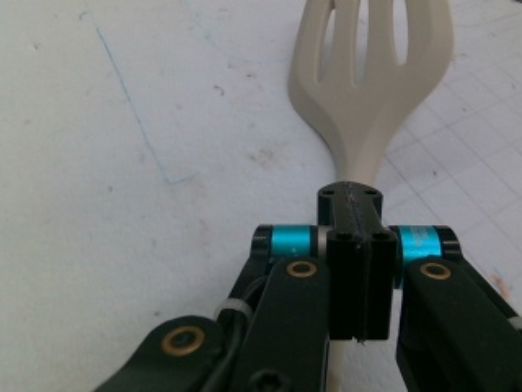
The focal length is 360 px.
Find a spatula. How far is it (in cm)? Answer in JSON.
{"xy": [356, 111], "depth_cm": 16.2}
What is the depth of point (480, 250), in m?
0.14
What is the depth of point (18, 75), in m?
0.18
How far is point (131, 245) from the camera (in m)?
0.13
